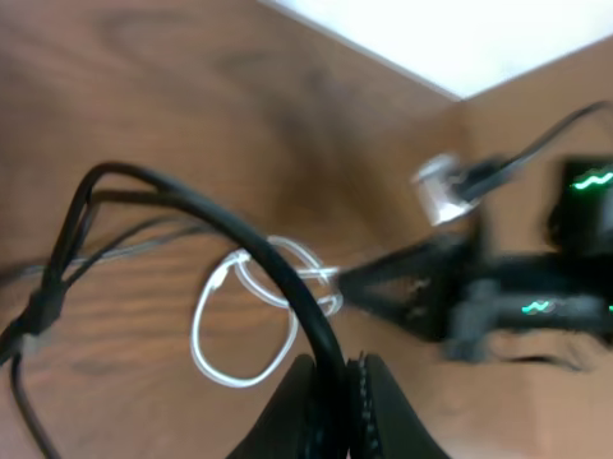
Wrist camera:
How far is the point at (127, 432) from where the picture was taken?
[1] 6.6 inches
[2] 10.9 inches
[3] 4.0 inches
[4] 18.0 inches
2
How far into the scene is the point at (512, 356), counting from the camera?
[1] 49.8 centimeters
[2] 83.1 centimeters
2
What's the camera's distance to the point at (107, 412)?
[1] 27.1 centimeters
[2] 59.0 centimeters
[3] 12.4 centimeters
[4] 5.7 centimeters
1
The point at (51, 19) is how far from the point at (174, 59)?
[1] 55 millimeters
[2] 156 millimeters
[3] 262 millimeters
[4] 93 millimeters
4
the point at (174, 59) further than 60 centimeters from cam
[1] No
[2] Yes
1
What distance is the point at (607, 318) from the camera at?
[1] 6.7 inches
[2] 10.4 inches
2
